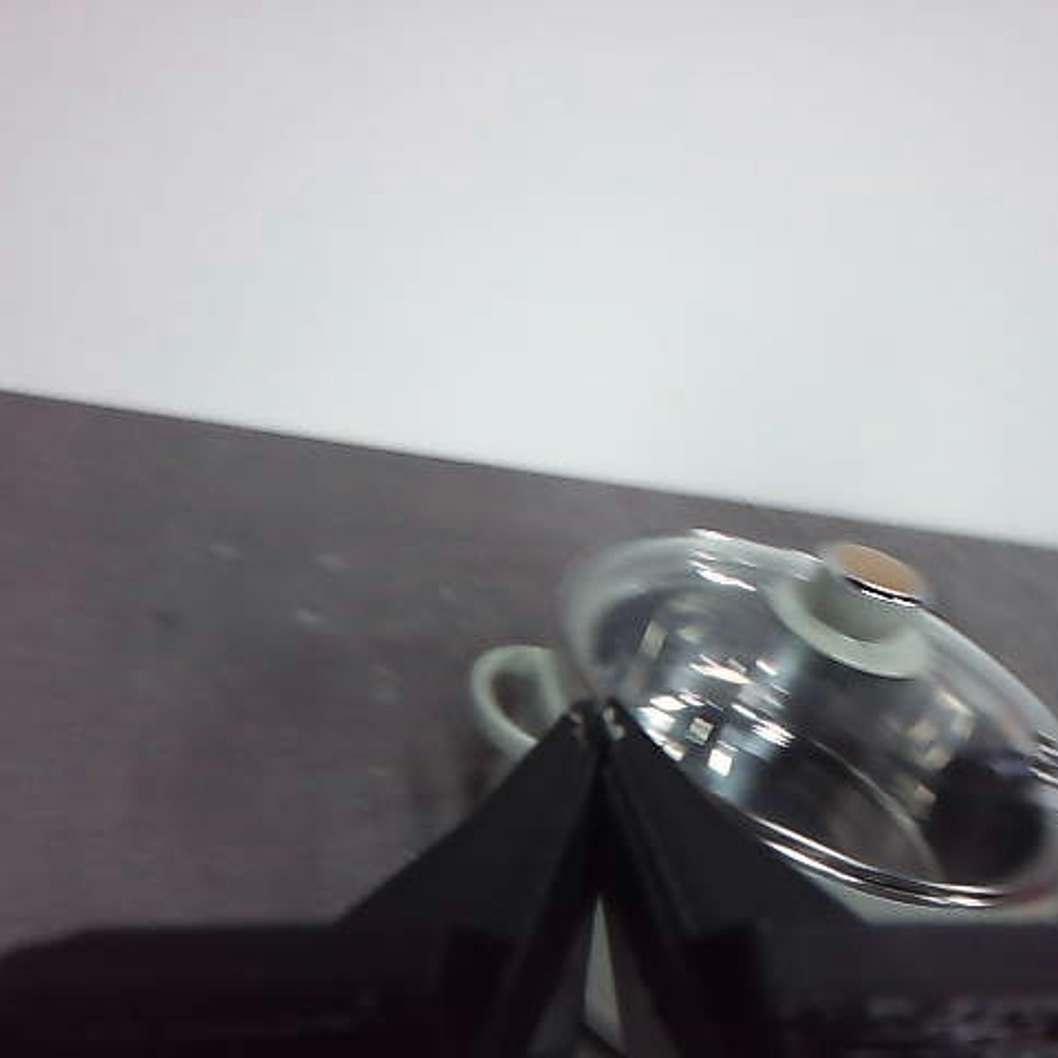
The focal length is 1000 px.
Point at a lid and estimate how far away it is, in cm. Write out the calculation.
Location: (796, 677)
Opposite edges: (655, 539), (1043, 895)
Size in the image = √((1043 − 655)² + (895 − 539)²) = 527 px
Real size ≈ 22.8 cm
Depth = focal length × real size ÷ size in the image = 1000 × 22.8 ÷ 527 = 43.3 cm
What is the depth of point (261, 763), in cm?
48.4
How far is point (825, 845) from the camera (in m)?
0.334
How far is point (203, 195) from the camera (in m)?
0.703
